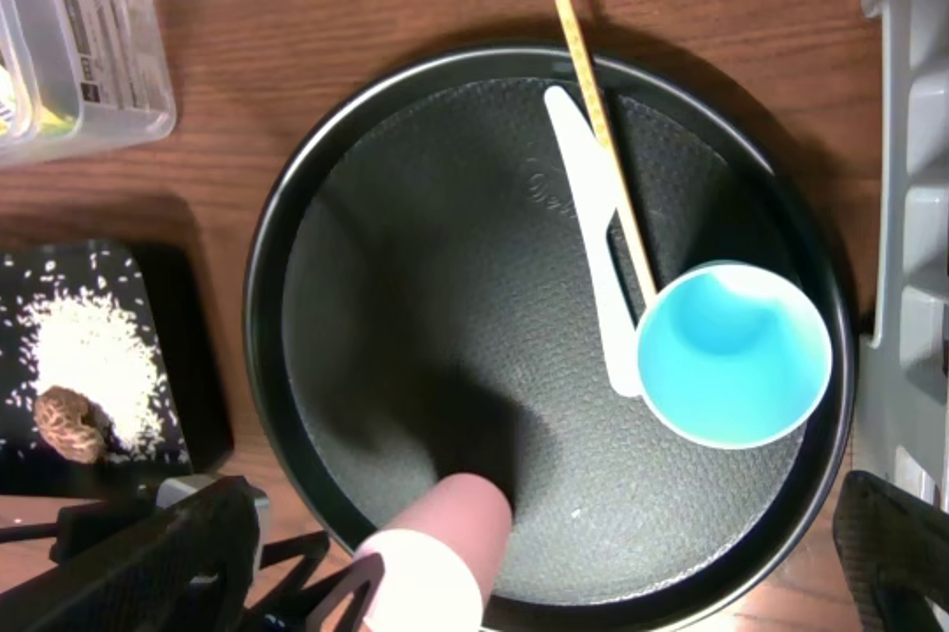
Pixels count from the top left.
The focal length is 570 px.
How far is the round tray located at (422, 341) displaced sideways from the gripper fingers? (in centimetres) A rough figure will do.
8 cm left, roughly.
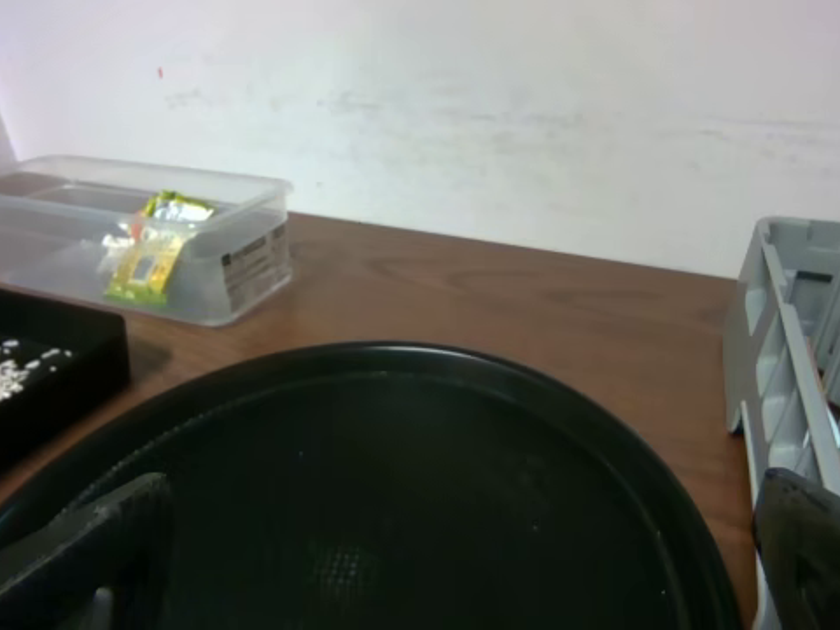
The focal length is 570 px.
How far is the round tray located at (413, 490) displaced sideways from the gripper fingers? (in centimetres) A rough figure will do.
3 cm left, roughly.
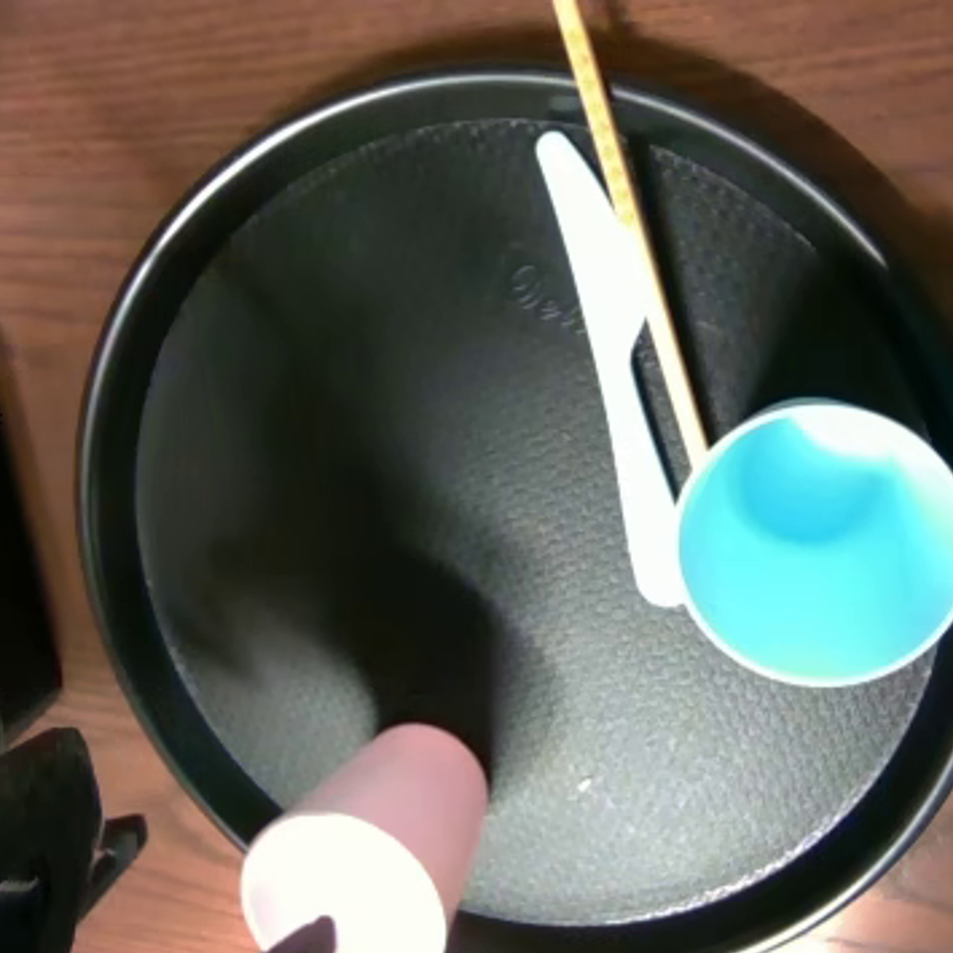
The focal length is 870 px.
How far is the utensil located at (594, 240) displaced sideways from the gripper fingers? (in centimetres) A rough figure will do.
2 cm right, roughly.
